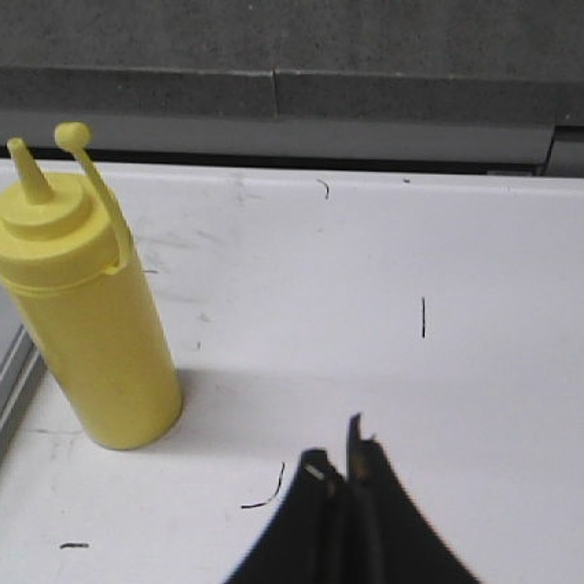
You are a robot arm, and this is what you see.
The scene depth at the bottle is 29.2 cm.
In reality, the bottle is 5.8 cm wide.
